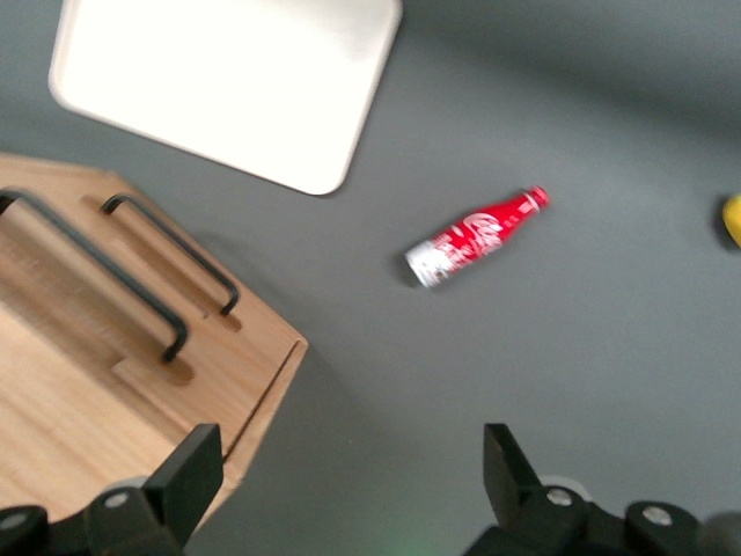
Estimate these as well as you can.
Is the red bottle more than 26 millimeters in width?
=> yep
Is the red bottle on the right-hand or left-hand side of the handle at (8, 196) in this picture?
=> right
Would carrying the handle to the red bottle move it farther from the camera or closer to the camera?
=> farther
